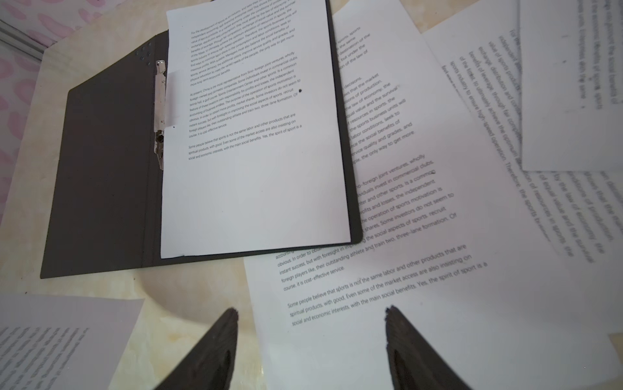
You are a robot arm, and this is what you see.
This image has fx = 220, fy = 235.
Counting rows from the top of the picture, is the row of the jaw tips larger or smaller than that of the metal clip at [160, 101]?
Larger
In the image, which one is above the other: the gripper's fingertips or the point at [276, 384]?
The gripper's fingertips
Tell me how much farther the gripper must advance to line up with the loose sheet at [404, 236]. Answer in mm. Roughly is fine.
65 mm
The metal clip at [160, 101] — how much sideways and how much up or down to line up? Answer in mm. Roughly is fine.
Left 197 mm, up 62 mm
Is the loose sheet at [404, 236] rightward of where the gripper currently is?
Yes
